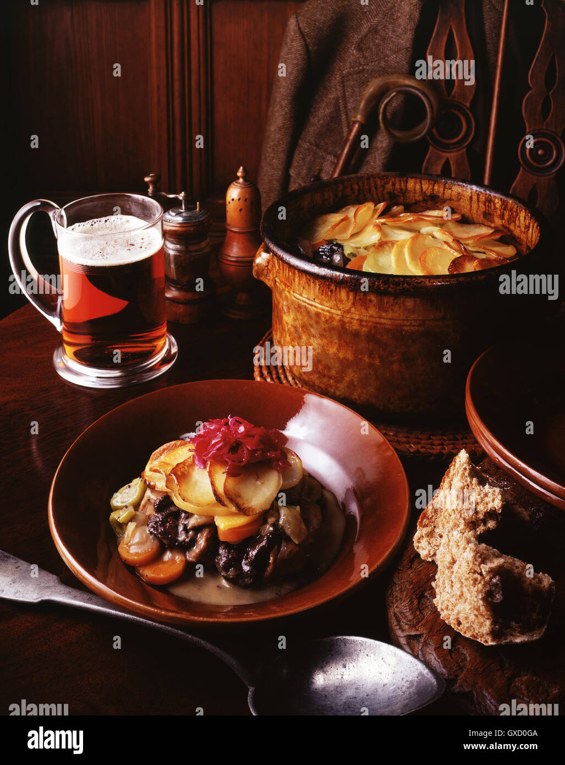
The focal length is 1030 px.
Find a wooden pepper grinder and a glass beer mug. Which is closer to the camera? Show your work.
Wooden pepper grinder: pixel (242, 249), depth ≈ 93.3 cm
Glass beer mug: pixel (102, 288), depth ≈ 80.8 cm
Depths: 80.8 < 93.3
Closer to the camera: glass beer mug
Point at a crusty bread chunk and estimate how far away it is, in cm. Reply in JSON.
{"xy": [476, 565], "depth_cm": 59.7}
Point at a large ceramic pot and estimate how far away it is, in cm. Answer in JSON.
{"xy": [388, 311], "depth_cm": 73.9}
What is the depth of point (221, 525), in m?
0.643
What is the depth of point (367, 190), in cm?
93.2
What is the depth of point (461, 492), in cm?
63.1
